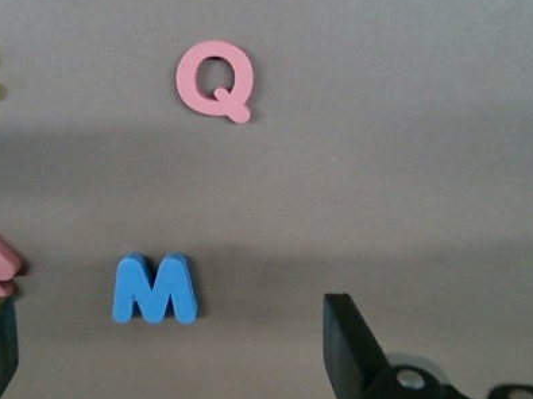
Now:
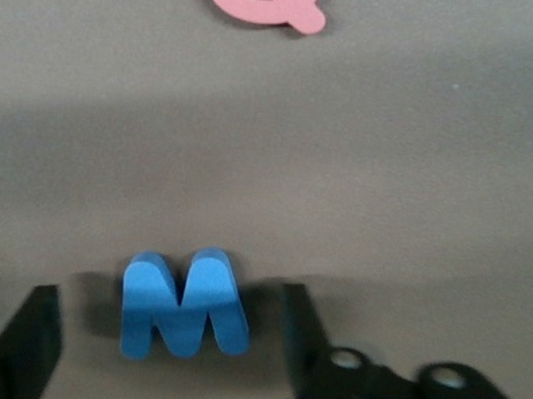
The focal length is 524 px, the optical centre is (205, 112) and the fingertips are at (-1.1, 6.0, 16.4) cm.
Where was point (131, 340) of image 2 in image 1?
[120, 310]
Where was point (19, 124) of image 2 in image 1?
[56, 165]
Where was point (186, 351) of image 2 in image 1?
[155, 319]
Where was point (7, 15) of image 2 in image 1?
[54, 96]
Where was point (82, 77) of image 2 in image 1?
[98, 138]
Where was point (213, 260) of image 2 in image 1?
[176, 261]
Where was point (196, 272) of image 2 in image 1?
[163, 267]
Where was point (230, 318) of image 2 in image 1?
[185, 299]
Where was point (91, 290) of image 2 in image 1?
[96, 275]
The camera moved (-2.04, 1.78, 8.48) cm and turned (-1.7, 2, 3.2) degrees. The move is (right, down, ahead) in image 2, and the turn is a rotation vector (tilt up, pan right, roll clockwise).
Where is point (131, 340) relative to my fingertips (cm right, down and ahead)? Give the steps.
Same point in image 1: (120, 310)
Lens distortion: small
Without the rotation = (120, 310) rotated by (1.7, -2, -3.2) degrees = (113, 298)
Parallax in y = 298 − 340 = -42 px
Pixels from centre = 298 − 112 = 186 px
Depth = (focal length × move down − pixels from centre × move ahead) / parallax = (524 × 1.78 − 186 × 8.48) / (-42) = (932.72 − 1577.28) / (-42) = -644.56 / (-42) = 15.3 cm
Right of the camera = (x − centre x) × depth / focal length = (131 − 205) × 15.3 / 524 = -2.2 cm
Down from the camera = (y − centre y) × depth / focal length = (340 − 112) × 15.3 / 524 = 6.7 cm
From the fingertips = (right, down, depth) − fingertips = (-2.2, 6.7, 15.3) − (-1.1, 6.0, 16.4) = (-1.1, 0.7, -1.1) cm
Between the fingers? yes
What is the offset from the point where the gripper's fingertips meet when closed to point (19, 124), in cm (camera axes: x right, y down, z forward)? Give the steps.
Same point in image 1: (56, 165)
Lens distortion: small
Without the rotation = (56, 165) rotated by (1.7, -2, -3.2) degrees = (39, 159)
Parallax in y = 159 − 124 = 35 px
Pixels from centre = 159 − 112 = 47 px
Depth = (focal length × move down − pixels from centre × move ahead) / parallax = (524 × 1.78 − 47 × 8.48) / 35 = (932.72 − 398.56) / 35 = 534.16 / 35 = 15.3 cm
Right of the camera = (x − centre x) × depth / focal length = (19 − 205) × 15.3 / 524 = -5.4 cm
Down from the camera = (y − centre y) × depth / focal length = (124 − 112) × 15.3 / 524 = 0.4 cm
From the fingertips = (right, down, depth) − fingertips = (-5.4, 0.4, 15.3) − (-1.1, 6.0, 16.4) = (-4.3, -5.6, -1.1) cm
Between the fingers? no
